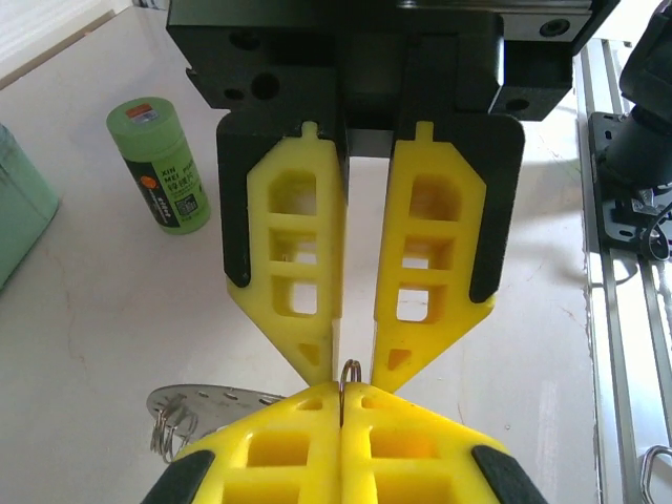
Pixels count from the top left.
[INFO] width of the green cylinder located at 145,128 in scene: 4.8 cm
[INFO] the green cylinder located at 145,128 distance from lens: 29.1 cm
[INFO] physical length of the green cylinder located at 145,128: 11.3 cm
